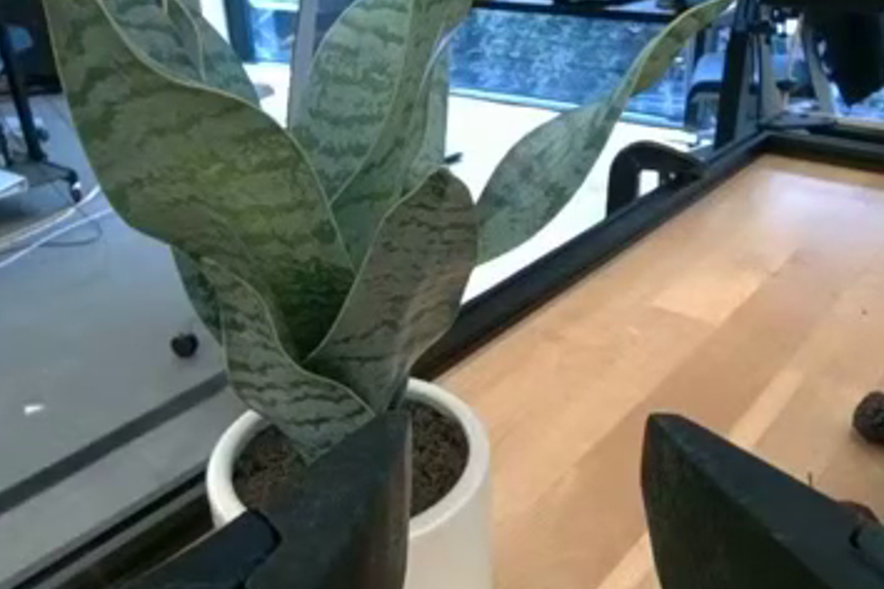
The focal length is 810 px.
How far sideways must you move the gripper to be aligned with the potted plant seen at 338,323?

It's 40 millimeters left.

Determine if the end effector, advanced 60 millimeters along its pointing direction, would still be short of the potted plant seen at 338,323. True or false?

True.

